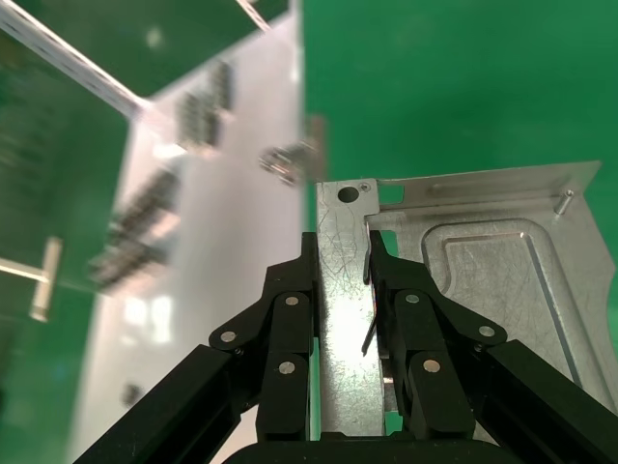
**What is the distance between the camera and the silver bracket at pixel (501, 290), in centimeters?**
17.2 cm.

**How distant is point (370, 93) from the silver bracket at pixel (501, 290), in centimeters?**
25.7 cm.

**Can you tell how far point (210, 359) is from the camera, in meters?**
0.100 m.

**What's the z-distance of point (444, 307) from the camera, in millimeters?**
115 mm.

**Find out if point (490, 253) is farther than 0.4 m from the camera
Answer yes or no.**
No.

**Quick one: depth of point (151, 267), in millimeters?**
627 mm.

